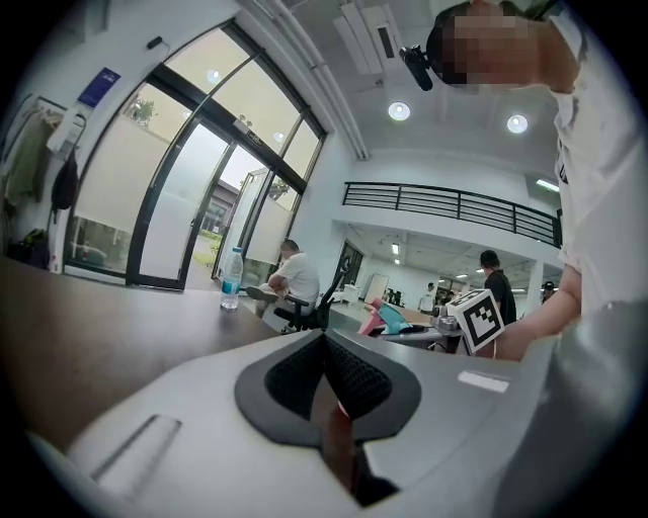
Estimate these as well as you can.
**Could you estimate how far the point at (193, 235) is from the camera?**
It's roughly 174.6cm from the lens.

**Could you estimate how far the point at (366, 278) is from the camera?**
It's roughly 760.4cm from the lens.

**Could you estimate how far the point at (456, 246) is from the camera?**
It's roughly 347.2cm from the lens.

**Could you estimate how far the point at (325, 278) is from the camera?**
It's roughly 466.4cm from the lens.

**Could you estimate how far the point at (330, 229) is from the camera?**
It's roughly 421.9cm from the lens.

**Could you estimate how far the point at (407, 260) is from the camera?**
It's roughly 651.8cm from the lens.

